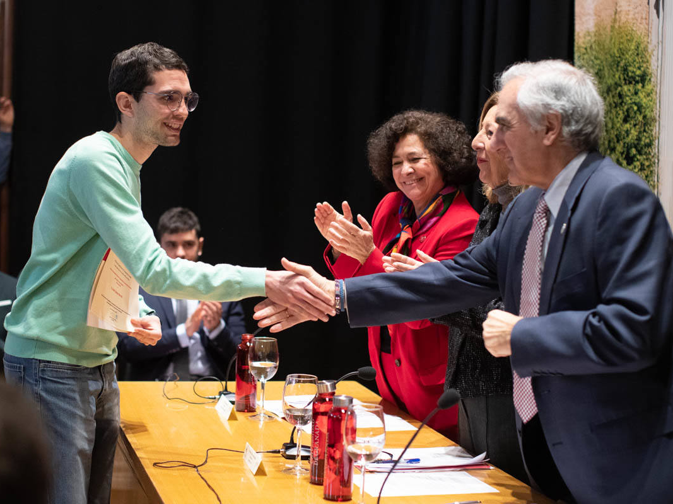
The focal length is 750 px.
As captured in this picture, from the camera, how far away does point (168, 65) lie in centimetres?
223

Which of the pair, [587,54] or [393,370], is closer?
[393,370]

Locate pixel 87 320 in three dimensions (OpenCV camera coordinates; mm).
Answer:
(-655, 182, 1962)

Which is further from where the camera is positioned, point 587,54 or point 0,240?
point 0,240

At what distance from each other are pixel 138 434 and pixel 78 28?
3255mm

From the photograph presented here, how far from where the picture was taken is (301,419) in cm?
188

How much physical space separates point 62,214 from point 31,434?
4.53 feet

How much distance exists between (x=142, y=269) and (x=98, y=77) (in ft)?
10.2

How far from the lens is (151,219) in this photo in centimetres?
487

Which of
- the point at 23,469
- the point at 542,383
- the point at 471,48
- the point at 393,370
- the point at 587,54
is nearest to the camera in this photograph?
the point at 23,469

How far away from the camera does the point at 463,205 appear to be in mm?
2858

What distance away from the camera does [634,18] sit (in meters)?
3.02

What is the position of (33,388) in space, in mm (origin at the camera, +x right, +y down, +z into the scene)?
(-784, 353, 1929)

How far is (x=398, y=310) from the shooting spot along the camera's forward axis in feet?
6.68

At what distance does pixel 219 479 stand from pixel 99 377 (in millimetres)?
474

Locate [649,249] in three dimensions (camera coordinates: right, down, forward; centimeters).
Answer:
(60, 0, 144)

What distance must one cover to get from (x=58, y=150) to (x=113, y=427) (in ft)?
9.68

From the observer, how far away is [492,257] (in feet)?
6.43

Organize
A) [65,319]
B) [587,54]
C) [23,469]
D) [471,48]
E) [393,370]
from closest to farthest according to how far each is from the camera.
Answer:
[23,469] < [65,319] < [393,370] < [587,54] < [471,48]

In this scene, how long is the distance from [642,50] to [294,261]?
9.06 feet

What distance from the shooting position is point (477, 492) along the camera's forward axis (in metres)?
1.75

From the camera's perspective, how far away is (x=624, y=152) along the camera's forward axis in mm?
3045

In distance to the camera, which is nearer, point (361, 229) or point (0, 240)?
point (361, 229)
